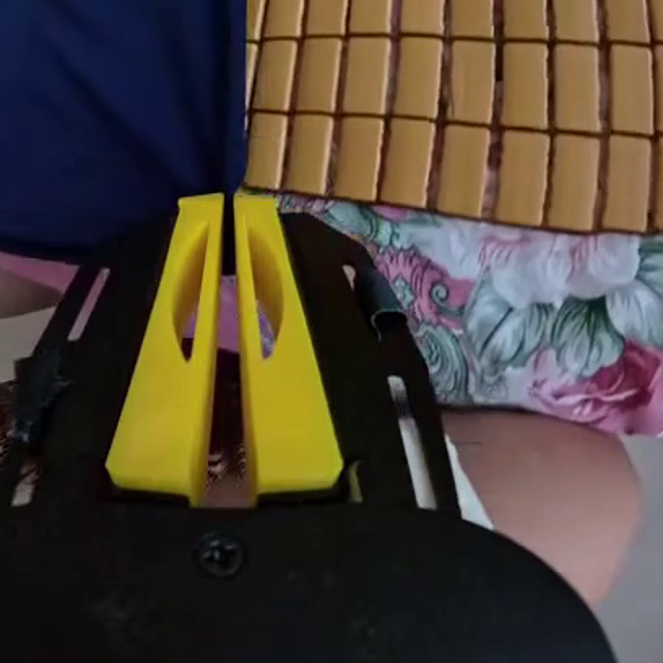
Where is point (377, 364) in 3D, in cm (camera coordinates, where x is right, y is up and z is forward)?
(0.8, -0.6, 8.2)

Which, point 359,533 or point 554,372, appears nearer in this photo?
point 359,533

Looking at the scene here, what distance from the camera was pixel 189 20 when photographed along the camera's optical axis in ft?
0.622

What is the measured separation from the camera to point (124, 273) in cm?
8.5

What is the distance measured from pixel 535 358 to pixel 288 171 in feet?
0.444

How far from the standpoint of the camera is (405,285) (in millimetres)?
198

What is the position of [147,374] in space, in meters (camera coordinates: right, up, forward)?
(-0.030, -0.008, 0.072)

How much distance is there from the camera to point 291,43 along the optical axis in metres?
0.184

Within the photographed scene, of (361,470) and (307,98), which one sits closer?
(361,470)

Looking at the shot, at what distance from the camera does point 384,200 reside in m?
0.189

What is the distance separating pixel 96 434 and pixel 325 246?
60 millimetres

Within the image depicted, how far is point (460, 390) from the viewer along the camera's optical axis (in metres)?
0.202

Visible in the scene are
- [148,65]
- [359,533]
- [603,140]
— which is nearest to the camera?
[359,533]

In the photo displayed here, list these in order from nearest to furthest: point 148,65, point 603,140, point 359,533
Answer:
point 359,533 → point 603,140 → point 148,65

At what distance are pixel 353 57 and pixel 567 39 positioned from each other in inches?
3.72

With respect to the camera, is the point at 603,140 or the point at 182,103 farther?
the point at 182,103

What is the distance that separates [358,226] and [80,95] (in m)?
0.178

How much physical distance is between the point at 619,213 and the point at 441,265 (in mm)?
77

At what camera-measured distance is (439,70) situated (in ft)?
0.559

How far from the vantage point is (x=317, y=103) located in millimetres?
187

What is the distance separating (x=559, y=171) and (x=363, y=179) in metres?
0.082

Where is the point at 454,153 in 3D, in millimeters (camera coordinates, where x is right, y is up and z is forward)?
(53, 69, 177)

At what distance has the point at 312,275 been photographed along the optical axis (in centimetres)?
9.3
